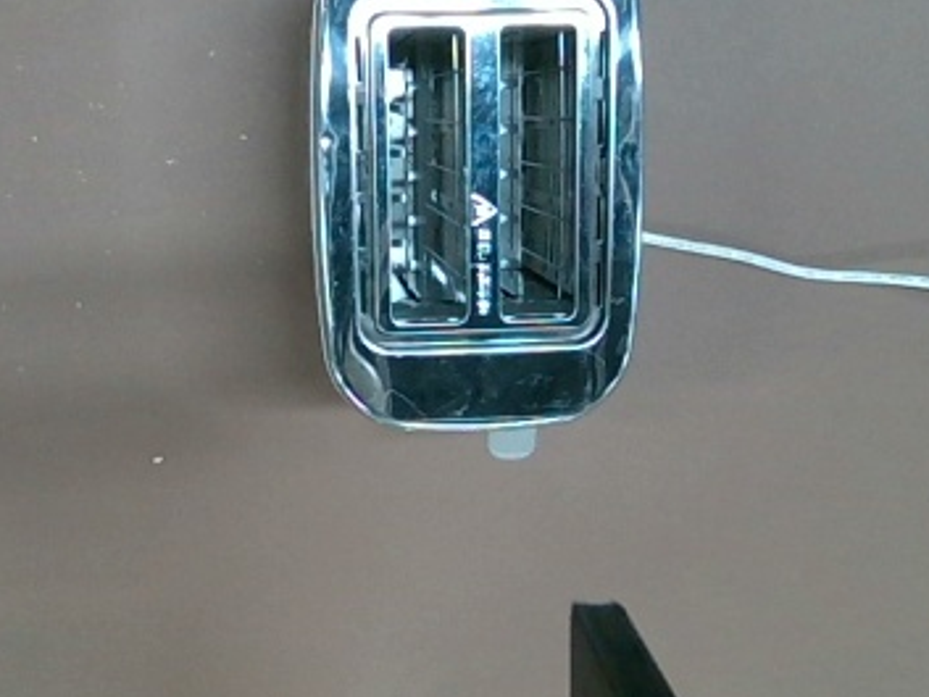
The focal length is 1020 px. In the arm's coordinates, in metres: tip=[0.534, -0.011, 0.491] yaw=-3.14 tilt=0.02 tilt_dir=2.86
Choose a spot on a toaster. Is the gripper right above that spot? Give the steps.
Toaster: pixel (482, 198)
Spot straight below the gripper: (295, 252)
Offset right in the picture ≈ 0.090 m
Offset up in the picture ≈ 0.046 m
Picture right, in the arm's axes = (cos(yaw), sin(yaw)) = (cos(-3.14), sin(-3.14)) = (-1.000, -0.002)
Picture up, in the arm's axes = (-sin(yaw), cos(yaw)) = (0.002, -1.000)
Move = offset right × picture right + offset up × picture up = 0.090 × (-1.000, -0.002) + 0.046 × (0.002, -1.000) = (-0.090, -0.046) m
New position = tip + move = (0.534, -0.011) + (-0.090, -0.046) = (0.444, -0.057) m
Length of the move = √((-0.090)² + (-0.046)²) = 0.101 m
Lined up (within 0.02 m)? 0.101 ≥ 0.02, so no
